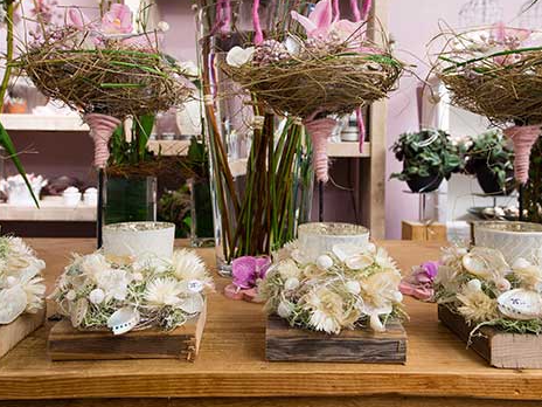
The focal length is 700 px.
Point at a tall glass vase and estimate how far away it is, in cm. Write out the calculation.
Pixel: (250, 140)
Edge pixels: (236, 0), (262, 253)
Size in the image = sqrt((262 - 236)**2 + (253 - 0)**2) = 254 px
Real size ~ 46.9 cm
Distance = focal length * real size / size in the image = 700 * 46.9 / 254 = 129.3 cm
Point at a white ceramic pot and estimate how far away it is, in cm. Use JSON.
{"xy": [516, 239], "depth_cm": 90.2}
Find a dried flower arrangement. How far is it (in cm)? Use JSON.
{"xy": [529, 77], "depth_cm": 97.3}
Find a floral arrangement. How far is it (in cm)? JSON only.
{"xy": [521, 291], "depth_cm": 85.6}
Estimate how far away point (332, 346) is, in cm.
84.1
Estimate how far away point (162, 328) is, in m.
0.856
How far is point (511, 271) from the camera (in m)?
0.882
